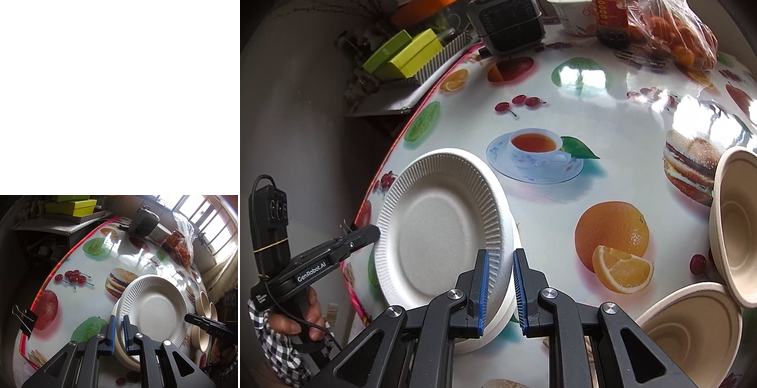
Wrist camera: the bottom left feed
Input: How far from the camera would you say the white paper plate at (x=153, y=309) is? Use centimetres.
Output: 16.0 centimetres or so.
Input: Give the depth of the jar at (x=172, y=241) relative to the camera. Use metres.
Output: Around 0.332 metres.
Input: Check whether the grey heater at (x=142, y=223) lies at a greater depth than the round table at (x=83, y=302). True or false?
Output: True.
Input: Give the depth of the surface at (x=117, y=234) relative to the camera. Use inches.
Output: I'd estimate 11.3 inches.
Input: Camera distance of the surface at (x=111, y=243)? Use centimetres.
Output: The camera is 25.2 centimetres from the surface at (x=111, y=243).
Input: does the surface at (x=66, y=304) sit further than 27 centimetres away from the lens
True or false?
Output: False.
